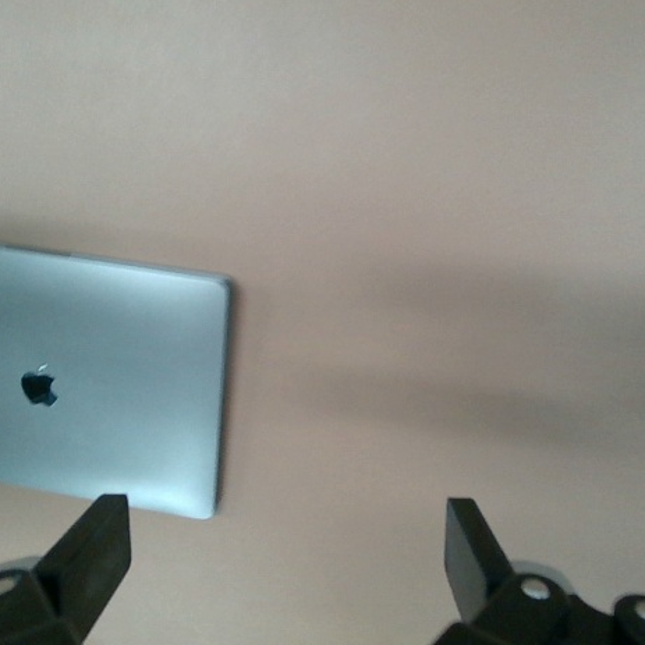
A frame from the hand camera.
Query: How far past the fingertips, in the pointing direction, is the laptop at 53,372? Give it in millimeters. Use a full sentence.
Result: Measured along the approach axis, the fingertips are short of the laptop at 53,372 by 267mm.
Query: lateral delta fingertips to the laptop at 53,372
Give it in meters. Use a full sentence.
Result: Centering the tool tip on the laptop at 53,372 calls for a sideways translation of 0.206m to the left.
